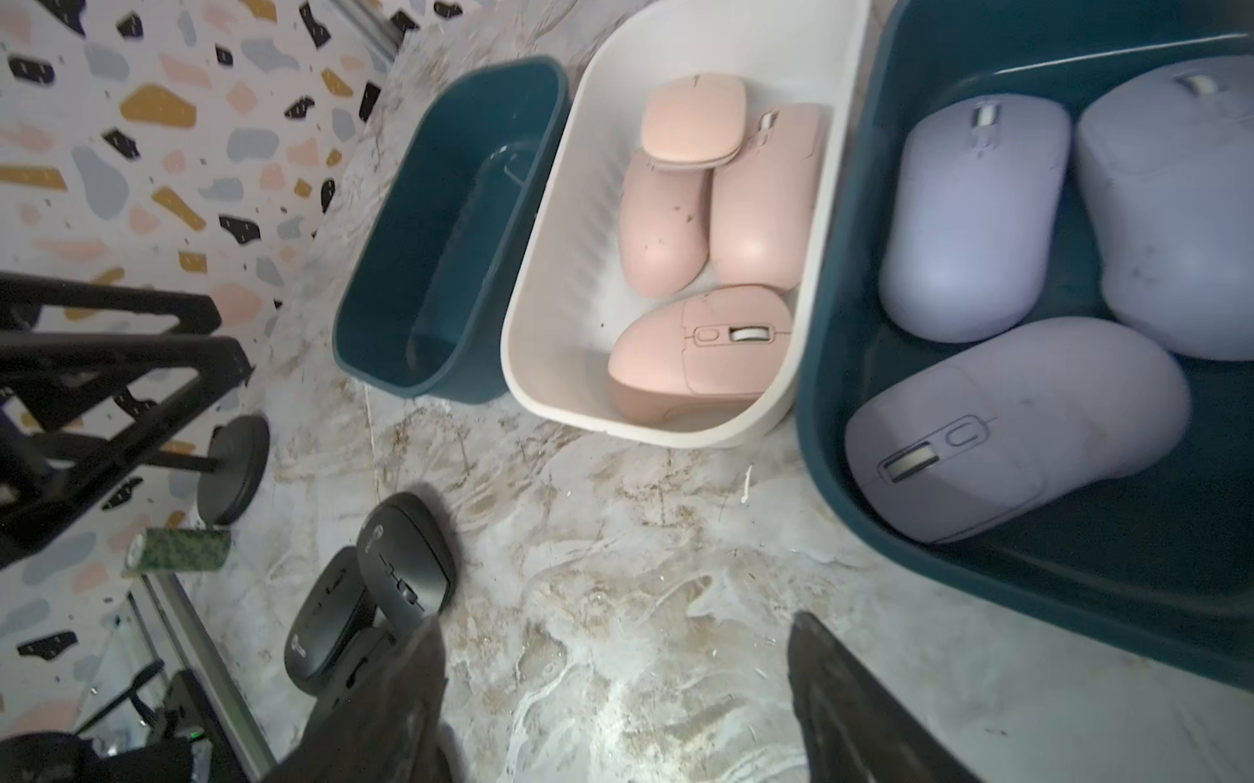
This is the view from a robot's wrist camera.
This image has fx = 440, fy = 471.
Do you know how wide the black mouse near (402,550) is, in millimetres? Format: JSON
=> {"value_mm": 63}
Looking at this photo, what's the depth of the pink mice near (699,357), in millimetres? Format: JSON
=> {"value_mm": 218}
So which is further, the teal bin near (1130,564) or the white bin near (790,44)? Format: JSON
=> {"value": "white bin"}
